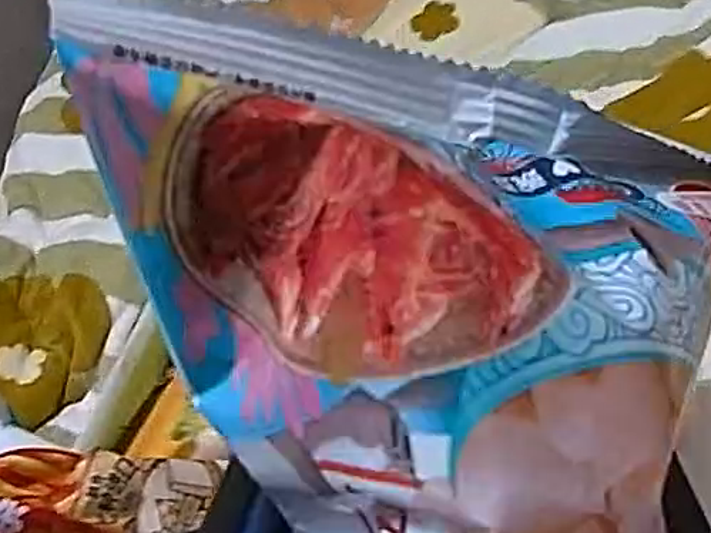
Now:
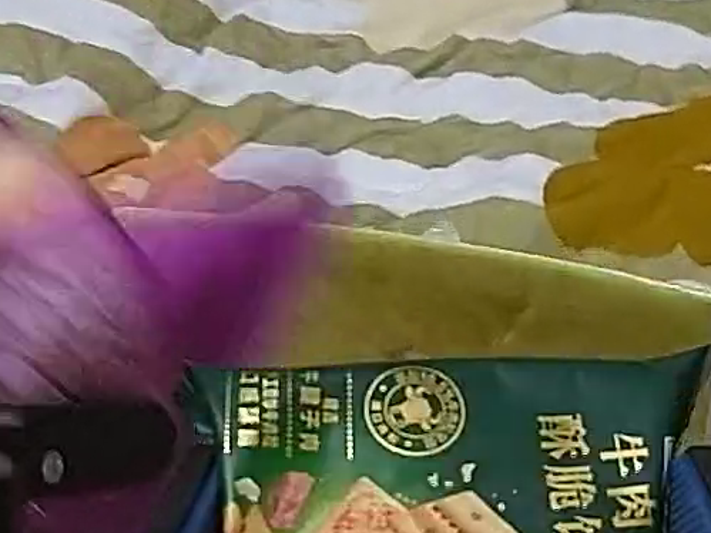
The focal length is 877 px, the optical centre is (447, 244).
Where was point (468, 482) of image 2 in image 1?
moved
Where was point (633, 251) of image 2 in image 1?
hidden
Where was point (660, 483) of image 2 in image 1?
moved
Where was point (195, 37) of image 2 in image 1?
hidden
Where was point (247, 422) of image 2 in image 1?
moved
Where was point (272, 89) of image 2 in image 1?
hidden
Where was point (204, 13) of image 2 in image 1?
hidden
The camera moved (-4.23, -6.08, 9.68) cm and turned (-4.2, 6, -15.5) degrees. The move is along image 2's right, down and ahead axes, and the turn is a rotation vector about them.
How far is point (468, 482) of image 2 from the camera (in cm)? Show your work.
Same point in image 1: it moved, so can't triangulate
Depth by eye ≈ 11.2 cm
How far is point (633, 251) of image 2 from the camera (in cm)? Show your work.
Same point in image 1: hidden, so can't triangulate
Depth by eye ≈ 68.8 cm
